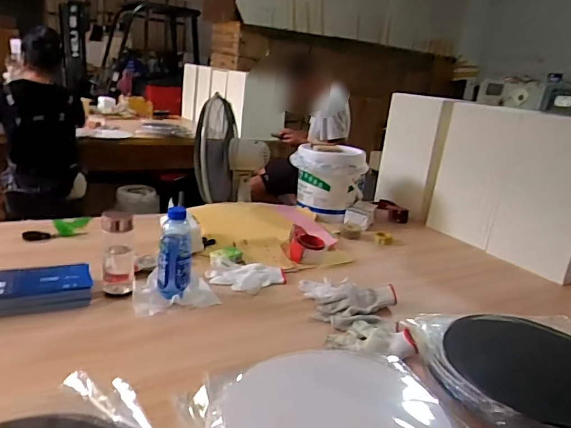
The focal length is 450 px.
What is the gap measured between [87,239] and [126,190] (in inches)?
64.14

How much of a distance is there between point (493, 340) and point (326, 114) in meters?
2.02

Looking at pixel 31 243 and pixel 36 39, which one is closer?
pixel 31 243

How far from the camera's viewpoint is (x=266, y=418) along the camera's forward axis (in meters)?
0.62

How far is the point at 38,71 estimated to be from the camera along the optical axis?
2.09 metres

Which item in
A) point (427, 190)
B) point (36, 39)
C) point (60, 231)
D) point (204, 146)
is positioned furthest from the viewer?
point (36, 39)

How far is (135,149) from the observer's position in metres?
2.54

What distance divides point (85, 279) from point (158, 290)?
0.15m

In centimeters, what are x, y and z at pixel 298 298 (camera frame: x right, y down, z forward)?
(2.9, 19.8, 104.1)

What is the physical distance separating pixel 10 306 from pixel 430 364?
2.635 feet

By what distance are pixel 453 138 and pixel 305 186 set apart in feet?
1.98

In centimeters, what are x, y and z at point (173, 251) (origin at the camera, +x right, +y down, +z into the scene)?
(-23.8, 8.1, 95.3)

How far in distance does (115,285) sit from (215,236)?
1.271 feet

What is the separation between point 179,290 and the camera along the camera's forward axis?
96.8 cm

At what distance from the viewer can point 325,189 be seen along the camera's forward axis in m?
1.62

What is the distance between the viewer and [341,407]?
2.023ft

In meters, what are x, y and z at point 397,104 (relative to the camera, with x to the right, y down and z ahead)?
(0.474, -0.464, 1.895)

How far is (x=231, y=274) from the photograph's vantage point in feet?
3.66

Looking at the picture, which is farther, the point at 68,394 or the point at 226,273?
the point at 226,273

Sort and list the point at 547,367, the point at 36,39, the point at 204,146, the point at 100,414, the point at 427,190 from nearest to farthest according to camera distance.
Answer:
the point at 100,414 < the point at 547,367 < the point at 204,146 < the point at 427,190 < the point at 36,39

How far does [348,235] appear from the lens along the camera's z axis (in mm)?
1516

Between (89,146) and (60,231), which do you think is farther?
(89,146)

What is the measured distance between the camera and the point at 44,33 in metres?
2.03
